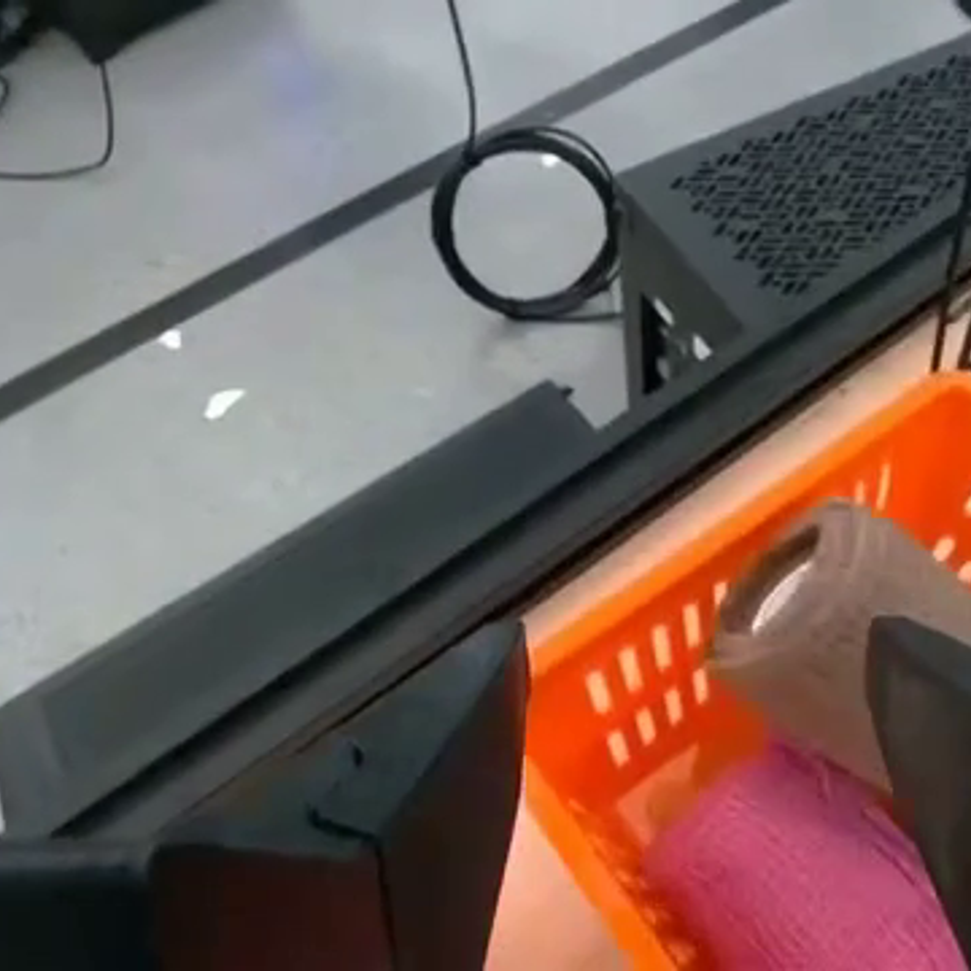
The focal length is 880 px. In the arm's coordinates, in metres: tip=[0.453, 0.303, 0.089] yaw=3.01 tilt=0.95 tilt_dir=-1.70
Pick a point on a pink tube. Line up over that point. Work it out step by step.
Pink tube: pixel (788, 859)
Spot straight below the gripper: (673, 811)
Offset right in the picture ≈ 0.016 m
Offset up in the picture ≈ -0.016 m
Picture right, in the arm's axes = (cos(yaw), sin(yaw)) = (cos(3.01), sin(3.01)) = (-0.991, 0.131)
Picture up, in the arm's axes = (-sin(yaw), cos(yaw)) = (-0.131, -0.991)
Move = offset right × picture right + offset up × picture up = 0.016 × (-0.991, 0.131) + (-0.016) × (-0.131, -0.991) = (-0.014, 0.018) m
Target = tip + move = (0.453, 0.303) + (-0.014, 0.018) = (0.439, 0.321) m
Length of the move = √((-0.014)² + 0.018²) = 0.023 m
Already lined up (within 0.02 m)? 0.023 ≥ 0.02, so no
